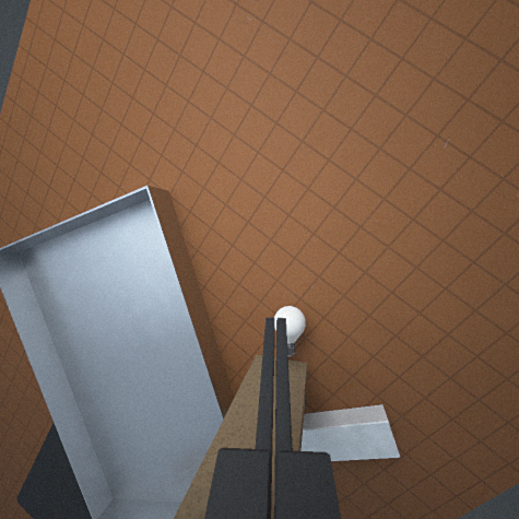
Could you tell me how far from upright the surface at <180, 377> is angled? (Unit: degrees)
90°
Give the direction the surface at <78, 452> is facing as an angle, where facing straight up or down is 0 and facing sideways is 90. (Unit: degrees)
90°
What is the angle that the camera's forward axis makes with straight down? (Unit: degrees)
18°
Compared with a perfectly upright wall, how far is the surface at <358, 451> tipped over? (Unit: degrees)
90°
